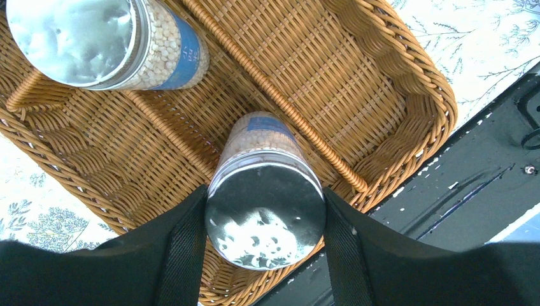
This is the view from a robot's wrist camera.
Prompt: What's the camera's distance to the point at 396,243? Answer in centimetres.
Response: 7.5cm

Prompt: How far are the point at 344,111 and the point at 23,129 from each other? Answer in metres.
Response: 0.287m

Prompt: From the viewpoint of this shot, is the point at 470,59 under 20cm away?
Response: no

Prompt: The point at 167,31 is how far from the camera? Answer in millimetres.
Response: 155mm

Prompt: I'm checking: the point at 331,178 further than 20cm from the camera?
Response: yes

